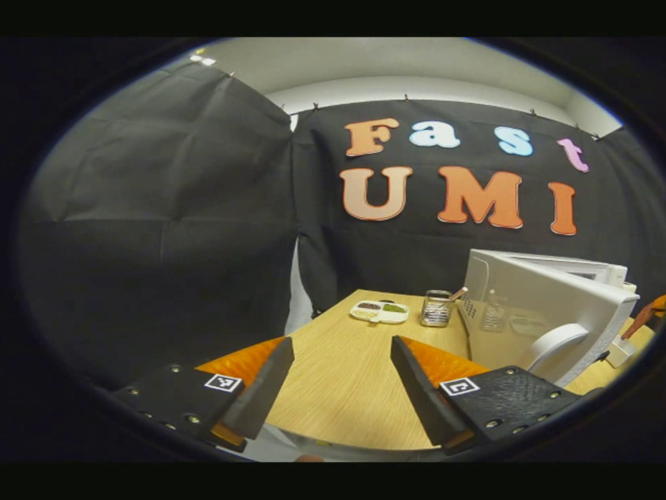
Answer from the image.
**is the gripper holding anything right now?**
no, the jaws are empty

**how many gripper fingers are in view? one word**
Two

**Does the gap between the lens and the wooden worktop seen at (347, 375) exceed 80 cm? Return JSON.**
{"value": false}

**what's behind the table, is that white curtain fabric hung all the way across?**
the fabric is black, not white

